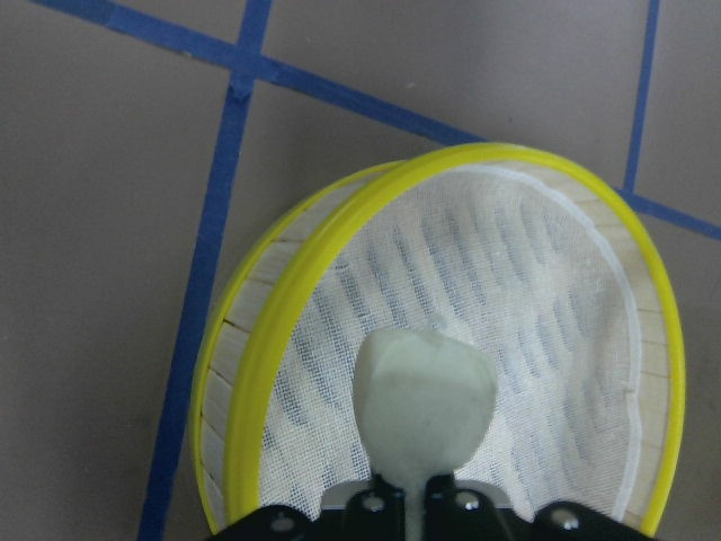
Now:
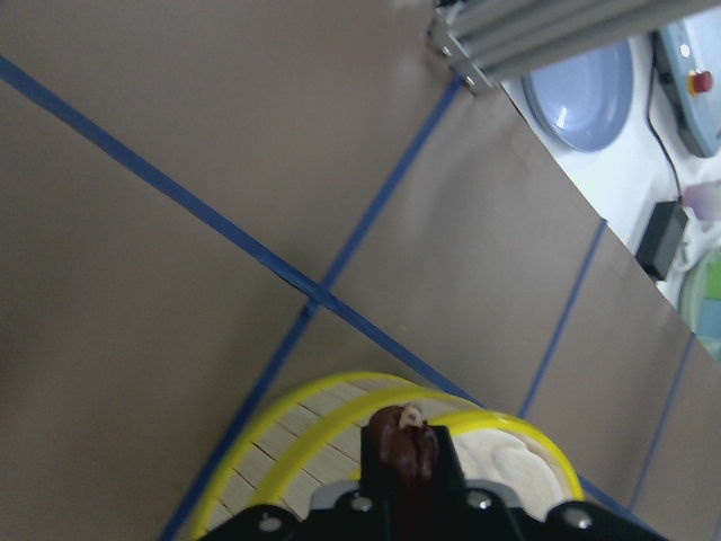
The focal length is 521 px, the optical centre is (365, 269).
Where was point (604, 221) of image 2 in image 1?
out of view
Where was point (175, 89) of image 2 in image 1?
out of view
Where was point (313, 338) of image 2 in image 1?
[267, 138]
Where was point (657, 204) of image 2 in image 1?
out of view
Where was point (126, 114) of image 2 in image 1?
out of view
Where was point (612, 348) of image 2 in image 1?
out of view
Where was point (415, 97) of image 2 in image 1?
out of view
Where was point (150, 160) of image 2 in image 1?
out of view
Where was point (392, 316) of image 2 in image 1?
[385, 70]
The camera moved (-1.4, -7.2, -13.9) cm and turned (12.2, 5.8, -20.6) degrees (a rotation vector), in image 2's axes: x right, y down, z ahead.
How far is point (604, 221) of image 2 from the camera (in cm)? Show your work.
In image 1: out of view, so can't triangulate
Estimated depth: about 55.3 cm
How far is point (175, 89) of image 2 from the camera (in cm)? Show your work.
In image 1: out of view, so can't triangulate
Estimated depth: about 30.6 cm
